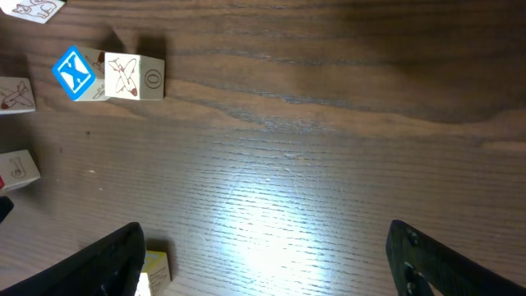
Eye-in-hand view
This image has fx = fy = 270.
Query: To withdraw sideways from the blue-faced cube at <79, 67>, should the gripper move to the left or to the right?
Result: Right
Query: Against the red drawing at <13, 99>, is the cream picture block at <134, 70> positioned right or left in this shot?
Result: Right
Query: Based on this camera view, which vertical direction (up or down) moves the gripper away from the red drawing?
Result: Down
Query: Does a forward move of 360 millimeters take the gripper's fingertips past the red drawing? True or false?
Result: True
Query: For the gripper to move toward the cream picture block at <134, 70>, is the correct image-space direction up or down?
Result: Up
